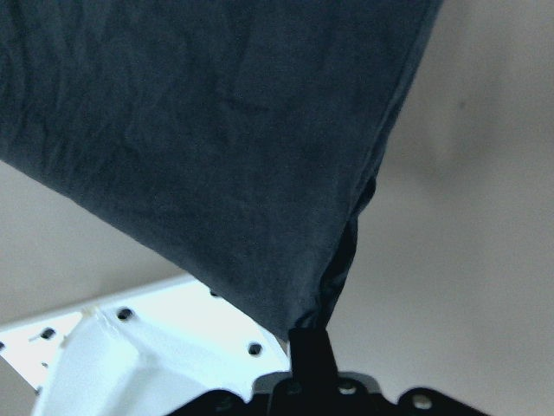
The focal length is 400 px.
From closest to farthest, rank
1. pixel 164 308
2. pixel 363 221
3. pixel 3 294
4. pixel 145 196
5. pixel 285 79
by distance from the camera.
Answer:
pixel 285 79, pixel 145 196, pixel 363 221, pixel 164 308, pixel 3 294

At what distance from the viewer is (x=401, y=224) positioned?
0.24m

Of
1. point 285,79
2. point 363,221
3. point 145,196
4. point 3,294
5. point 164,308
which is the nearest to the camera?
point 285,79

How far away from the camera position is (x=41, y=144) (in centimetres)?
22.5

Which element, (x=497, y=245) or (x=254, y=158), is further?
(x=497, y=245)

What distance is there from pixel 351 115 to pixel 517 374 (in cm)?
20.7

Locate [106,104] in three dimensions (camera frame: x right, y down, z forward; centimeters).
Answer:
(-9.4, -5.6, 21.9)

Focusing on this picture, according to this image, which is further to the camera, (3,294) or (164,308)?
(3,294)

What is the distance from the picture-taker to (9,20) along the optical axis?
217mm

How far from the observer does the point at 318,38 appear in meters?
0.19

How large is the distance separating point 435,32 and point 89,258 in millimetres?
268

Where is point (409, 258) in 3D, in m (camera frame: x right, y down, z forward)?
(0.080, 0.032, 0.245)

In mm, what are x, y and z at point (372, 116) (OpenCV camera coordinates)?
(45, -43, 192)

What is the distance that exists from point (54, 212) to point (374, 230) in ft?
0.73

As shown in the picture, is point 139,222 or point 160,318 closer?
point 139,222

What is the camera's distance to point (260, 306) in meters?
0.20

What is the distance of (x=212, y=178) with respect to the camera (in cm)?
21.3

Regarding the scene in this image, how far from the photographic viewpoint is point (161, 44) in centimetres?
20.7

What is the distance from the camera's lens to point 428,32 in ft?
0.60

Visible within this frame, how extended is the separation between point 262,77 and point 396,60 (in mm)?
65

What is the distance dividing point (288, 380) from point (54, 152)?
0.19 metres

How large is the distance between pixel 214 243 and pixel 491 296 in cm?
17.2

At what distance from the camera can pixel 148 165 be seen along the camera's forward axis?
21.8 cm
